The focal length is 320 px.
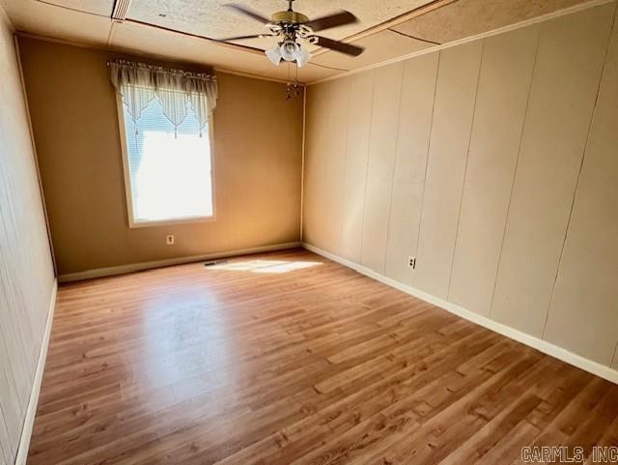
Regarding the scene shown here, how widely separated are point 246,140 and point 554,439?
4.11 m

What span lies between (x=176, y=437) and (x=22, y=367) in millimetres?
899

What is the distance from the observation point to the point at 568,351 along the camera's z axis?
2299mm

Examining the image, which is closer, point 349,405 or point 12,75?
point 349,405

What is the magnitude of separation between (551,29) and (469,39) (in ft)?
1.93

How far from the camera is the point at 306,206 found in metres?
4.92

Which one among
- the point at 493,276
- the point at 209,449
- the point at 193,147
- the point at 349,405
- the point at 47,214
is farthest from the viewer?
the point at 193,147

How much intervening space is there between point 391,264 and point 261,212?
204cm

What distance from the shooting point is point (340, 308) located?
9.96ft

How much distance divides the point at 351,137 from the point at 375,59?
92 cm

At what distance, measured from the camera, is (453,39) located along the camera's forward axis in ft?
8.73

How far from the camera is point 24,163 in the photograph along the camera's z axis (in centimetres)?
254

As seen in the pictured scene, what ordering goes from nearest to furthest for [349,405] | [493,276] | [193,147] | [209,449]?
[209,449] < [349,405] < [493,276] < [193,147]

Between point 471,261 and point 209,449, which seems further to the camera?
point 471,261

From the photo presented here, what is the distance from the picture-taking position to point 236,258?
14.5ft

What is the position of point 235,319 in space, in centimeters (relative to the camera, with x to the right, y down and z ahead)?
(-65, 76, 278)

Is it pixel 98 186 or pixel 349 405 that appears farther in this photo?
pixel 98 186

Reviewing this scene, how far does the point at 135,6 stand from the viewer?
2234 millimetres

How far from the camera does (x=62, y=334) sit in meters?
2.46

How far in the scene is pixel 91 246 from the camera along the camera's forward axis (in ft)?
11.6

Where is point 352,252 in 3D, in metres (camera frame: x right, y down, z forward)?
(0.57, 0.26, 4.14)

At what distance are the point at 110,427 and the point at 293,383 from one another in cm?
100

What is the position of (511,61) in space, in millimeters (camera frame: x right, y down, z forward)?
(1538, -1299, 2414)
